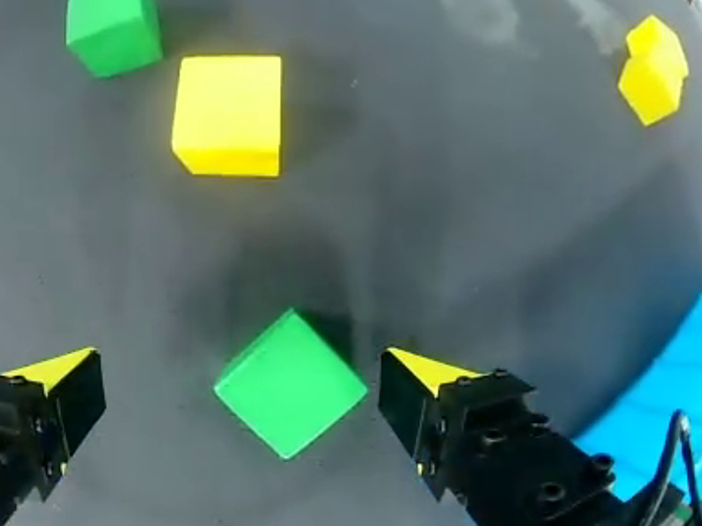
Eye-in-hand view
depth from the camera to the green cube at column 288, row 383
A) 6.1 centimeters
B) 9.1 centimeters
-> B
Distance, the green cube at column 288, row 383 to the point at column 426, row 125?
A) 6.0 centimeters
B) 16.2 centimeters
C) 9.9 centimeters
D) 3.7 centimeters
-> C
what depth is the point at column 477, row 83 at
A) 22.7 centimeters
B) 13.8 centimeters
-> B
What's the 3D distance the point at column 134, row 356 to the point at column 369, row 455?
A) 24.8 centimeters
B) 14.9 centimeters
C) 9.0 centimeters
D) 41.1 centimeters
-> C
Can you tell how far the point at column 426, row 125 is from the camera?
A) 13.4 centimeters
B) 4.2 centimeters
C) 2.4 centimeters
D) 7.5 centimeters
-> A
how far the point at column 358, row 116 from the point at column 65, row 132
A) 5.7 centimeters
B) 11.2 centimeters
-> B
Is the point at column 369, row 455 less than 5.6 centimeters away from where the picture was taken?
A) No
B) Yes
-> A
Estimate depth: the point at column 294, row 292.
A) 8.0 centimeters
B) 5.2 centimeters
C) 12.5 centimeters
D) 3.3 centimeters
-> C
